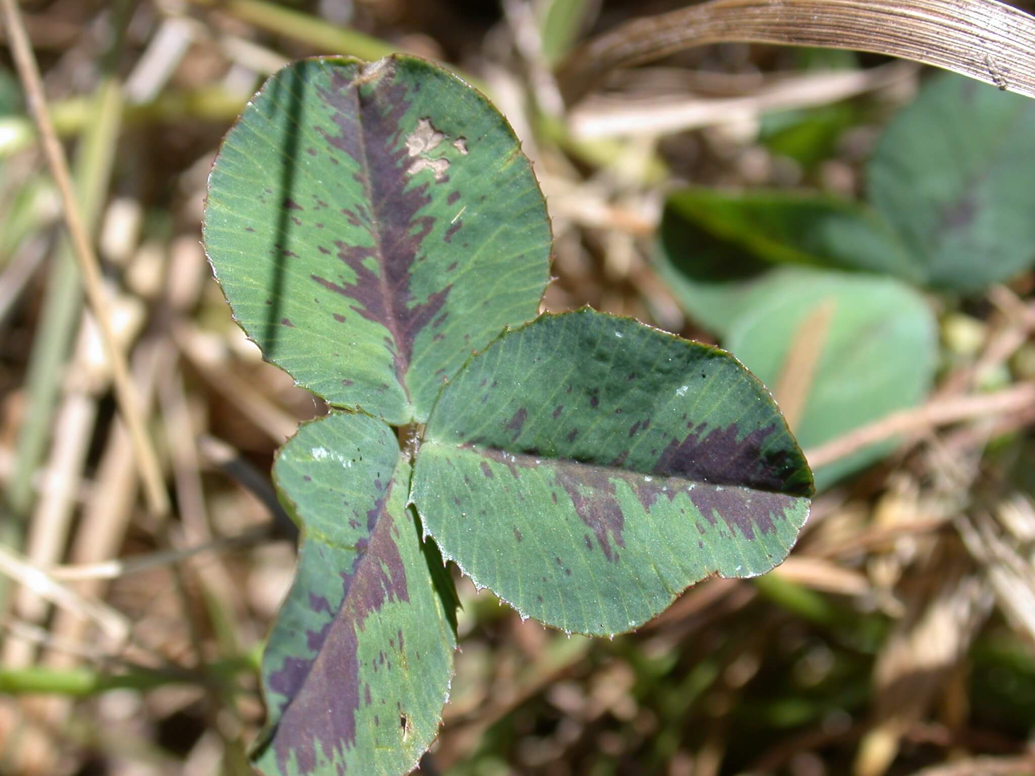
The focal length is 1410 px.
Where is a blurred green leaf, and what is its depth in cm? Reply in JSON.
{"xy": [775, 318], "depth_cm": 6.8}
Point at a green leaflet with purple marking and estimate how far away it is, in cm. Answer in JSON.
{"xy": [607, 471], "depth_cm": 4.7}
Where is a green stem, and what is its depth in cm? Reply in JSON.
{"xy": [63, 296], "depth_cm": 7.0}
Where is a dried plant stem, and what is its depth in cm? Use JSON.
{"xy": [159, 558], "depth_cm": 5.8}
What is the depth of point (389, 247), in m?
0.05
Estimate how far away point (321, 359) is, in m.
0.05
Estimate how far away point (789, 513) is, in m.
0.04
